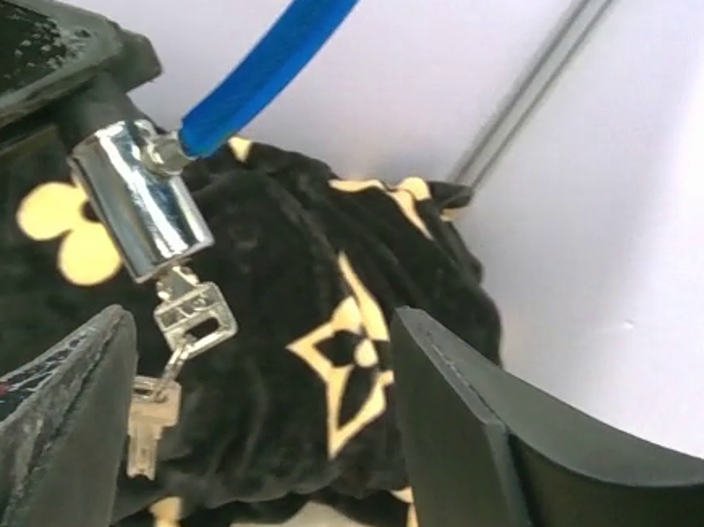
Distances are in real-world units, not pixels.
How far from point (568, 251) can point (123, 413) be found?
723 millimetres

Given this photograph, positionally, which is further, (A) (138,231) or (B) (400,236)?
(B) (400,236)

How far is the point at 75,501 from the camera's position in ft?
0.32

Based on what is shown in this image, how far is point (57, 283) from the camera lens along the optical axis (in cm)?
43.8

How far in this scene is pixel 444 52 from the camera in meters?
0.75

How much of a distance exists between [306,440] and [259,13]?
0.37 meters

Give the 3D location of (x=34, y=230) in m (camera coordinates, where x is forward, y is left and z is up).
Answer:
(0.451, 0.213, 0.022)

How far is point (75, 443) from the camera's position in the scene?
0.10 metres

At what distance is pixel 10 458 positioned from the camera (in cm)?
7.3

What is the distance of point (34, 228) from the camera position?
45.1 cm

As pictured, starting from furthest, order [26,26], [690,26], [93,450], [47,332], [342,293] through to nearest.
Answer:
[690,26] > [342,293] > [47,332] > [26,26] > [93,450]

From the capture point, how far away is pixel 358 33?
684 mm

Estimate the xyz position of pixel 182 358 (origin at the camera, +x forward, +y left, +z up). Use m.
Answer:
(0.185, 0.046, -0.025)

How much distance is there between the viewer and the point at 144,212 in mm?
179

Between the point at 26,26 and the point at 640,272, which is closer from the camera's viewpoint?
the point at 26,26

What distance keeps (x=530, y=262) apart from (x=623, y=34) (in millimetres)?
269

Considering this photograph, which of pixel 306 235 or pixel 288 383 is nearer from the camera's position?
pixel 288 383

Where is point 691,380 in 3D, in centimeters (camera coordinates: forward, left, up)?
(69.2, -31.6, -10.9)

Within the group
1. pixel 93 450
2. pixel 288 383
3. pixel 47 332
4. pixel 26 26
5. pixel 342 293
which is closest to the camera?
pixel 93 450

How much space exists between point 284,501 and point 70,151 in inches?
19.55

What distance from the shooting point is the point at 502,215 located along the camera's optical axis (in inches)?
34.07

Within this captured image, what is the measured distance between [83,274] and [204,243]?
294 mm

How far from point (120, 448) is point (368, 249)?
19.76 inches
